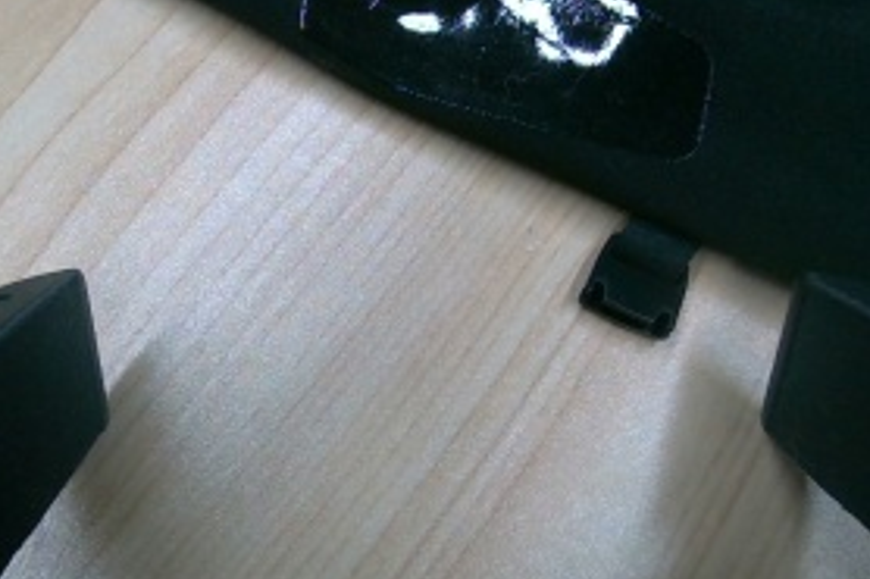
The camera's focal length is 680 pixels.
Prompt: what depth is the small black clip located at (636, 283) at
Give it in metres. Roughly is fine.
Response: 0.10 metres.

